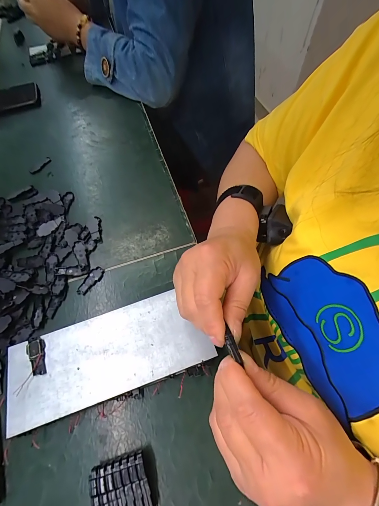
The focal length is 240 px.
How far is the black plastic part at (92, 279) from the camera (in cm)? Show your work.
Edge pixels: (101, 267), (81, 294)
Actual span ~ 4.1 cm
Span in pixels = sqrt((101 - 81)**2 + (294 - 267)**2) = 34 px
Depth = focal length * actual span / span in pixels = 240 * 4.1 / 34 = 28.9 cm
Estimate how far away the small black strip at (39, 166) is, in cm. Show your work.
Edge pixels: (30, 174), (51, 158)
Actual span ~ 4.1 cm
Span in pixels = sqrt((51 - 30)**2 + (174 - 158)**2) = 26 px
Depth = focal length * actual span / span in pixels = 240 * 4.1 / 26 = 37.8 cm
